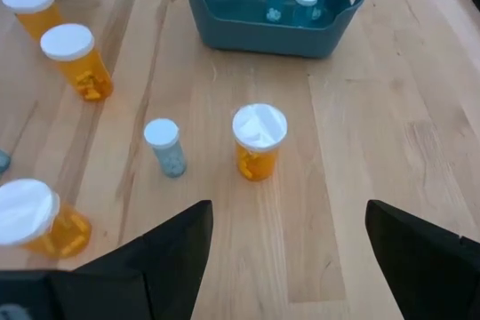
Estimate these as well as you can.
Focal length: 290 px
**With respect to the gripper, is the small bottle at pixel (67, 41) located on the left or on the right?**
left

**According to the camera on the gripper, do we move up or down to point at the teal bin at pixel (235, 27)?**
up

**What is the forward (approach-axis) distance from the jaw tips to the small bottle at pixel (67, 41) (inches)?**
7.5 inches

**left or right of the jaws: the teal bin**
left

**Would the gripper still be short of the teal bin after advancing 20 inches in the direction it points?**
no

